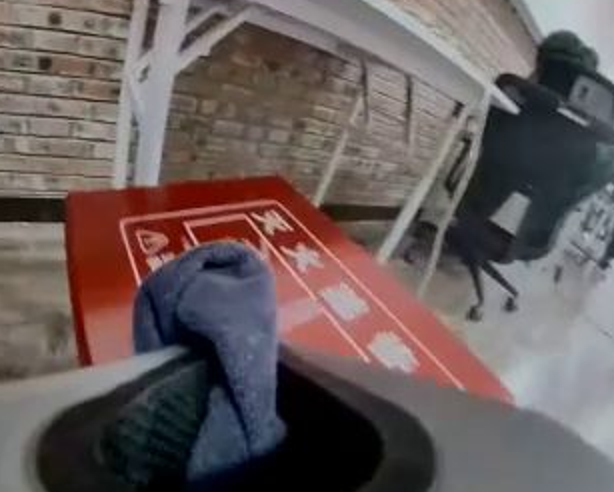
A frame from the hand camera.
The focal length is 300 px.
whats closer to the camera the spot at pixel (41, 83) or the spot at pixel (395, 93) the spot at pixel (41, 83)
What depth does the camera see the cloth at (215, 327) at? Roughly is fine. 92mm
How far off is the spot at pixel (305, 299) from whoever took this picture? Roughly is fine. 176mm
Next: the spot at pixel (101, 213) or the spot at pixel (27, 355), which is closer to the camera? the spot at pixel (101, 213)
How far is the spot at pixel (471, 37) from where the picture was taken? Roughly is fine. 1311mm
